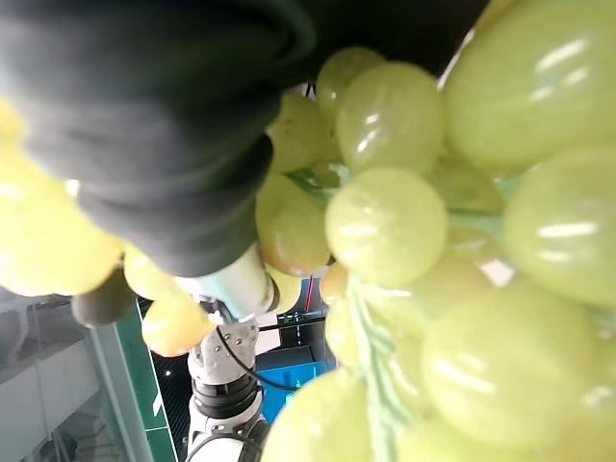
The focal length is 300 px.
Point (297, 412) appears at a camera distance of 3.0in.
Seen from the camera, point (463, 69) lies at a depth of 2.4in.
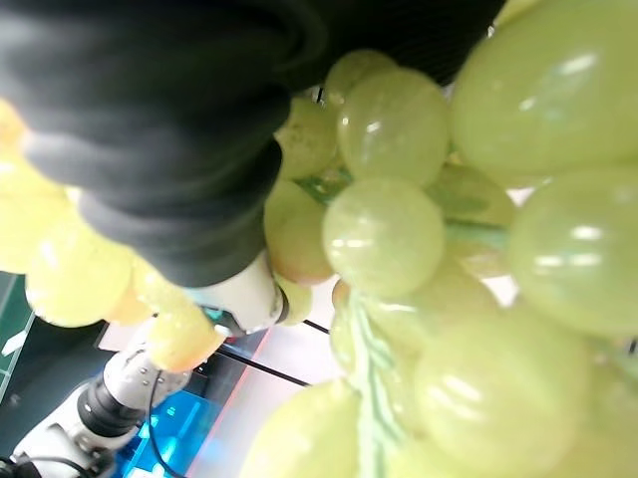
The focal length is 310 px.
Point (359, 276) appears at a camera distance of 2.8in.
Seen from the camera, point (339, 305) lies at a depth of 3.4in.
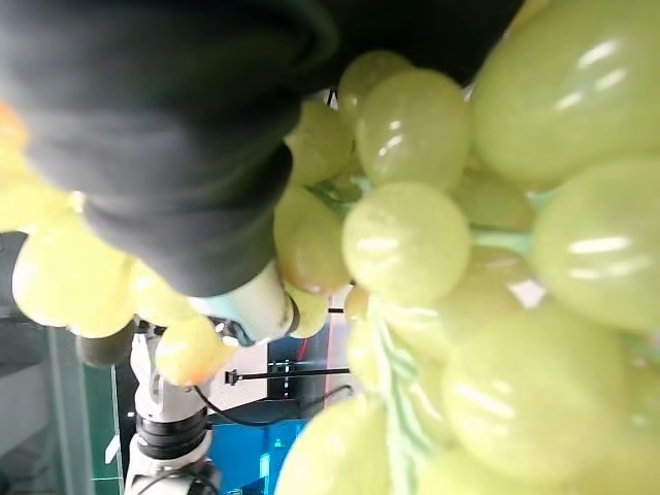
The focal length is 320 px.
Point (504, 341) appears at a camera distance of 2.5in.
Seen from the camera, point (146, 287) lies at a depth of 4.3in.
